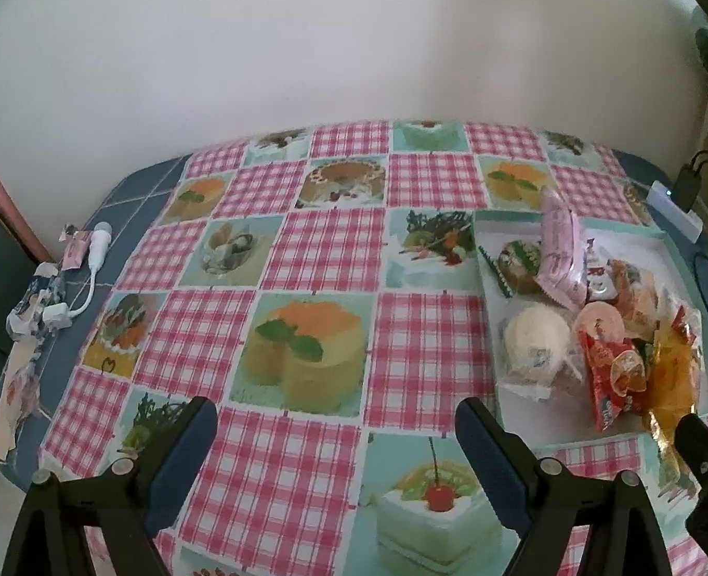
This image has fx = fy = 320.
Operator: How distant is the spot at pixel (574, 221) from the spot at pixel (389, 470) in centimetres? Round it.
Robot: 26 centimetres
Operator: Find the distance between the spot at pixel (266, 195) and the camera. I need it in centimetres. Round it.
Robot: 43 centimetres
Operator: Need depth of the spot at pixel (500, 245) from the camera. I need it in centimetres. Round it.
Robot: 30 centimetres
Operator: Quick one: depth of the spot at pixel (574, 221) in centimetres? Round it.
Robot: 23 centimetres
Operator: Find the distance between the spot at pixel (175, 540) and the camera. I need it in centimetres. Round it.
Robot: 16 centimetres
